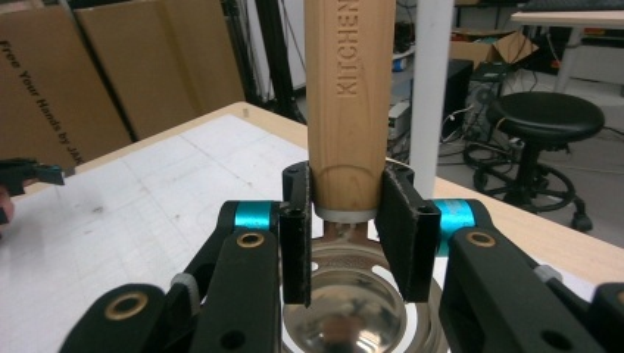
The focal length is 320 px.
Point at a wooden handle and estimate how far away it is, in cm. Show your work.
Position in the image: (349, 25)
Endpoints: (309, 111), (387, 111)
Size in the image = 387 - 309 = 78 px
Actual size ≈ 2.3 cm
Distance = focal length * actual size / size in the image = 320 * 2.3 / 78 = 9.4 cm
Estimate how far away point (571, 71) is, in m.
1.487
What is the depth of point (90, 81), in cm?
178.3
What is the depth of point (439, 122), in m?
0.211
